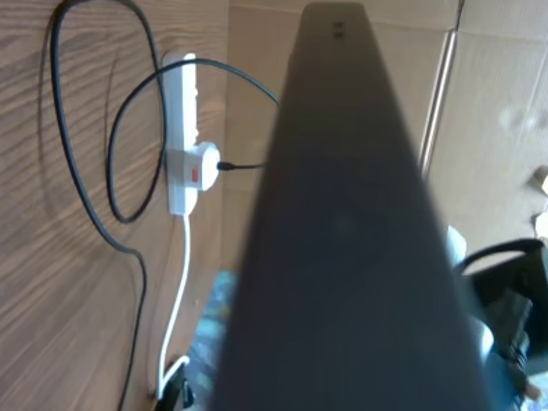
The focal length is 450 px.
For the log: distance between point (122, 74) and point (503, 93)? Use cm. Estimated: 80 cm.
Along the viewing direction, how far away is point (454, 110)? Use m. 0.93 m.
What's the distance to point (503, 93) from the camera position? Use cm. It's roughly 91 cm from the lens.
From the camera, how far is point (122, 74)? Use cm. It's about 41 cm away.
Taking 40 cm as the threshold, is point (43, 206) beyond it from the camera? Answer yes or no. No
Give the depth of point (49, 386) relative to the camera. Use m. 0.34 m from the camera.
